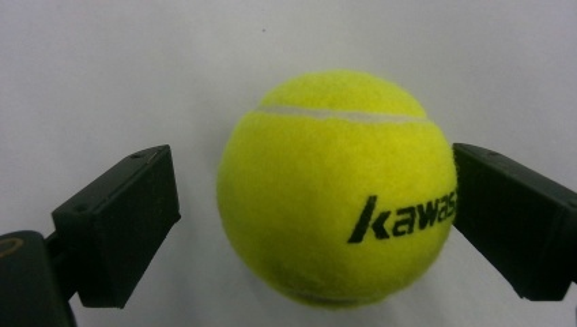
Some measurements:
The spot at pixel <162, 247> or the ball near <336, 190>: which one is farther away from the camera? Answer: The spot at pixel <162, 247>, I'd say.
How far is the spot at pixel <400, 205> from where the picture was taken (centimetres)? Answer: The spot at pixel <400, 205> sits about 6.1 cm away.
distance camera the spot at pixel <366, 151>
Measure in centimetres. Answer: Maybe 6.1 cm.
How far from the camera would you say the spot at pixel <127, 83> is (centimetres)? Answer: About 11.6 cm from the camera.
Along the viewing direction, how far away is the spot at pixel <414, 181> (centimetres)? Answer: Approximately 6.3 cm.
